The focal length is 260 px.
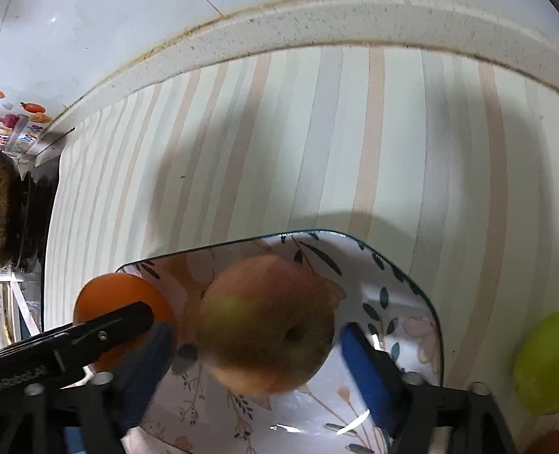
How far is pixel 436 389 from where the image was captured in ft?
0.192

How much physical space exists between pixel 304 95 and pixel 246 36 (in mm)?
81

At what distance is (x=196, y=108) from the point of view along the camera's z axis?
218 mm

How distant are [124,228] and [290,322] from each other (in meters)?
0.229

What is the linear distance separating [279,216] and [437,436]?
17.9 centimetres

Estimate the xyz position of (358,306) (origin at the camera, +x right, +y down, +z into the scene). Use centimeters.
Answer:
(4.2, 4.1, 12.7)

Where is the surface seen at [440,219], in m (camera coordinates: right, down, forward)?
(0.091, -0.007, 0.126)

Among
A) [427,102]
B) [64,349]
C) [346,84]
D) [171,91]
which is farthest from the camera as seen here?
[171,91]

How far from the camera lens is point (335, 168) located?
0.156m

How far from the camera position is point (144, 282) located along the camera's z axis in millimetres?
166

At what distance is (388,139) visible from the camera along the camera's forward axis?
145mm

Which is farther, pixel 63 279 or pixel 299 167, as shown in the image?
pixel 63 279

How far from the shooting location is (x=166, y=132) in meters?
0.231

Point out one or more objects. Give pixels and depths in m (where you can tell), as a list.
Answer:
- apple [266, 324]: 0.083 m
- green fruit [552, 362]
- orange [118, 294]: 0.147 m
- striped counter [299, 138]: 0.169 m

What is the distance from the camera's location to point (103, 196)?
270mm

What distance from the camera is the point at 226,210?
7.28 inches

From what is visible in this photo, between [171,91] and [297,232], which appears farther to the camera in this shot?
[171,91]

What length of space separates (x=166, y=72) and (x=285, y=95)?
16.1 cm
